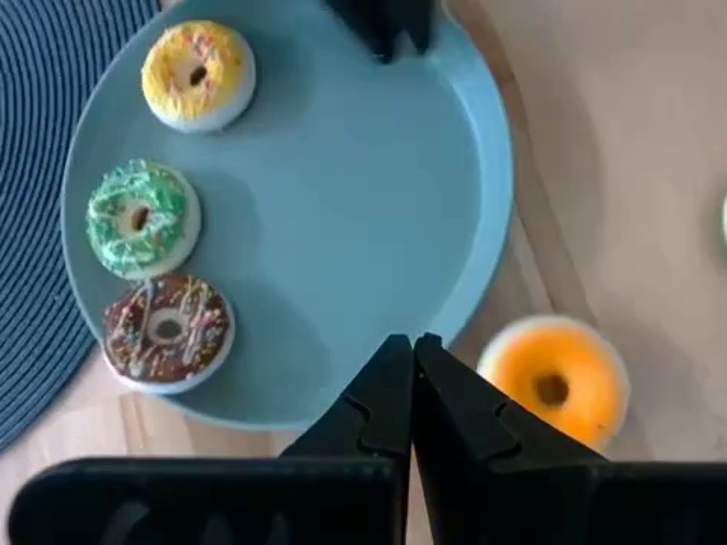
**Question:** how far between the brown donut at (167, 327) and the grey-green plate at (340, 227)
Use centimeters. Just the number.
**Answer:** 7.9

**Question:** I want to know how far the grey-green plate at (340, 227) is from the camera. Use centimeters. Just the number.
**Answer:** 20.3

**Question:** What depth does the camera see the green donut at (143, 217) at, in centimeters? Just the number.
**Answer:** 20.8

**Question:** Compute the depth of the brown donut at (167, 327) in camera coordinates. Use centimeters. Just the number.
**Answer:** 19.5

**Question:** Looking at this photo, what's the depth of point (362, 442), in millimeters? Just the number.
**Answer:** 60

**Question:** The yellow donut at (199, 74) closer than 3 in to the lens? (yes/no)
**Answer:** no

